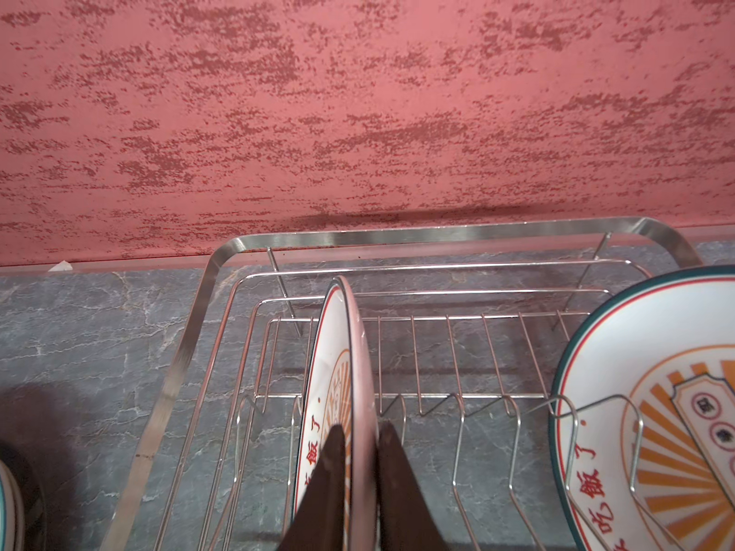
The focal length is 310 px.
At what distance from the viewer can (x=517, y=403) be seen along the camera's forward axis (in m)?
0.254

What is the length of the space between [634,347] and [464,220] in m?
0.192

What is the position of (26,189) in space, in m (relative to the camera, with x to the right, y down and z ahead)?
(-0.346, -0.081, 0.299)

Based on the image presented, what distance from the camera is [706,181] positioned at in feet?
1.002

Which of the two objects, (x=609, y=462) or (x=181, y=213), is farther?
(x=181, y=213)

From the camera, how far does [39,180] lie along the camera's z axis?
0.291 metres

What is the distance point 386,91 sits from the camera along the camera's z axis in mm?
228

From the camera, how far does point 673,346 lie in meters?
0.168

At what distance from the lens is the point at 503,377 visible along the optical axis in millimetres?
265

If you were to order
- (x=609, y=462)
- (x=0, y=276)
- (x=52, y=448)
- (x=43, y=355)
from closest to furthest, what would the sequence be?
1. (x=609, y=462)
2. (x=52, y=448)
3. (x=43, y=355)
4. (x=0, y=276)

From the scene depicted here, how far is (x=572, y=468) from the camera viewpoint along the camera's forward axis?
0.209 meters

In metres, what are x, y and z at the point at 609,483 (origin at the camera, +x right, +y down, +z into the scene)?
(0.144, 0.115, 0.191)

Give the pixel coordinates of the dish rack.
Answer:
(446, 233)

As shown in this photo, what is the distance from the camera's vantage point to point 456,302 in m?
0.306

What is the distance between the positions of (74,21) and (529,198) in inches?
15.13

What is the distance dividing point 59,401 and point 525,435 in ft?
1.339

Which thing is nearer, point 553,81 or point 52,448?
point 553,81

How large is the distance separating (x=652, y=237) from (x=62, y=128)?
446mm
